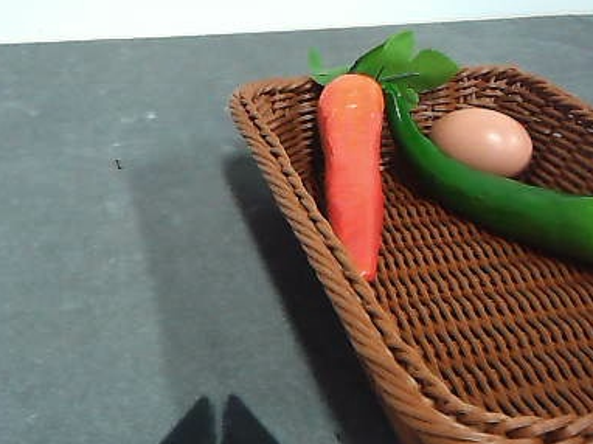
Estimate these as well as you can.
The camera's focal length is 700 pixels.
**Question:** To bring the carrot to the green pepper, is the motion to the right or to the left in the image?
1) left 2) right
**Answer:** 2

**Question:** Which vertical direction in the frame gets the carrot over to the green pepper?
1) up 2) down
**Answer:** 2

**Question:** To bring the egg to the green pepper, is the motion to the right or to the left in the image?
1) right 2) left
**Answer:** 1

